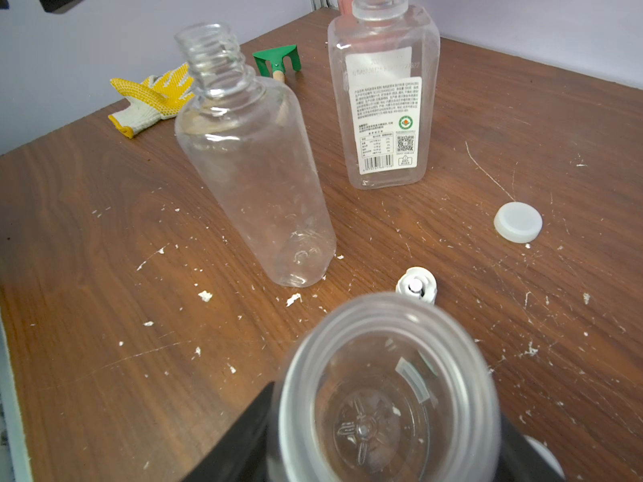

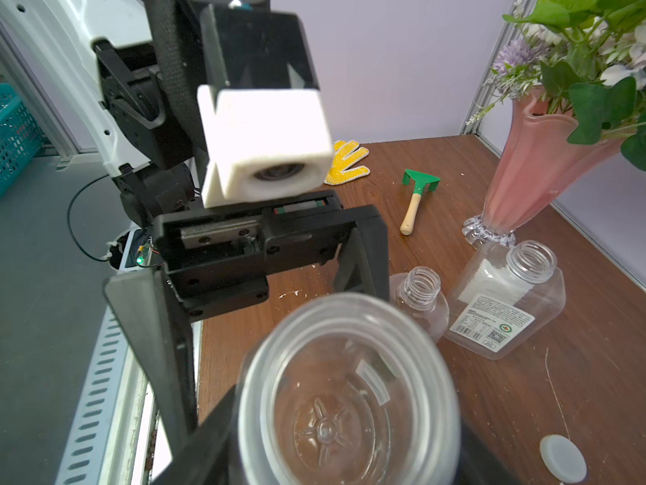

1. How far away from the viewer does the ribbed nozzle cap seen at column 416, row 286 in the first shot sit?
Estimated at 21.0 cm.
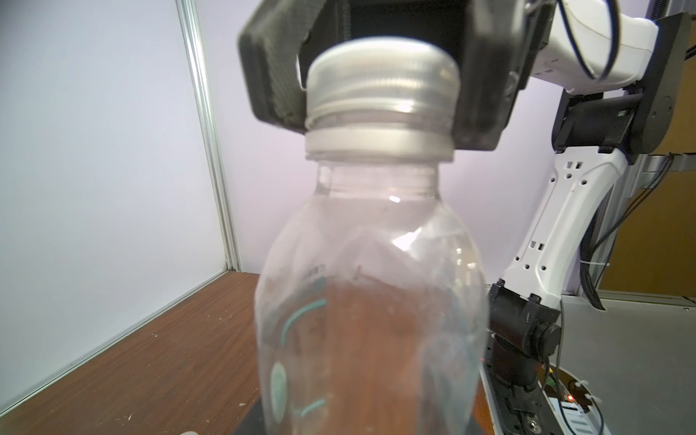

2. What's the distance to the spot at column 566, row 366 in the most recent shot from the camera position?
Approximately 41.0 cm.
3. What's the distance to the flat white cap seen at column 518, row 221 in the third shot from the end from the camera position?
That's 24.1 cm.
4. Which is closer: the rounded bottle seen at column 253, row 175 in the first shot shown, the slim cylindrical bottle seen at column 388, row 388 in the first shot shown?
Going with the slim cylindrical bottle.
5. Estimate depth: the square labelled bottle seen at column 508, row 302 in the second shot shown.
About 29.4 cm from the camera.
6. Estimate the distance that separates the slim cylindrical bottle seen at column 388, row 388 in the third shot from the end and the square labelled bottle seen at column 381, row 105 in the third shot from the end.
Straight line: 22.1 cm.
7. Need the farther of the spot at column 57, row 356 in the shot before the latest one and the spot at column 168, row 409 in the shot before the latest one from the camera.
Looks like the spot at column 57, row 356 in the shot before the latest one.
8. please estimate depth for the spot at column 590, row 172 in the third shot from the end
26.7 cm, roughly.
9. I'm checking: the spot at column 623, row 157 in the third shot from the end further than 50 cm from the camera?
No.
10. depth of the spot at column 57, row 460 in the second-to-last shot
Roughly 28.0 cm from the viewpoint.
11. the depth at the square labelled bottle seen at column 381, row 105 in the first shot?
About 23.4 cm.
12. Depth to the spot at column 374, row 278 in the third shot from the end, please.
I'd say 24.6 cm.
